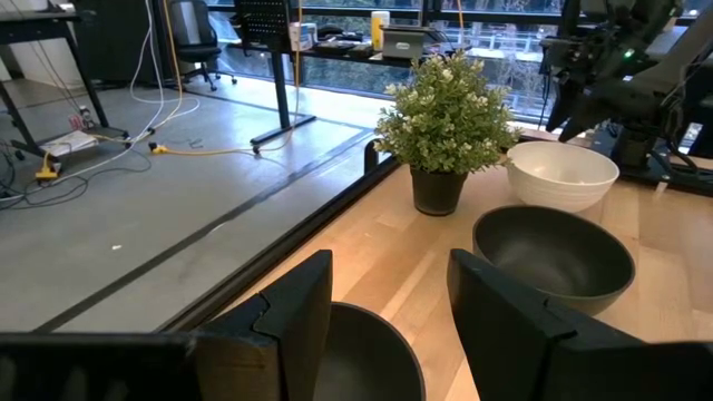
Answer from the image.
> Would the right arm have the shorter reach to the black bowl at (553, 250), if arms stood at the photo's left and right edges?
Yes
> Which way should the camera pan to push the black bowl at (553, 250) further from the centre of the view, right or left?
Left
